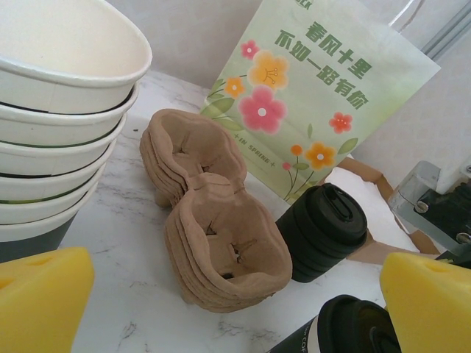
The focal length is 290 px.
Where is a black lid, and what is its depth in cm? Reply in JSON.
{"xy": [339, 216], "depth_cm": 32.3}
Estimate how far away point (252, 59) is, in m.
0.383
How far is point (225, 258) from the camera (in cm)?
27.9
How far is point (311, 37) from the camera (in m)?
0.340
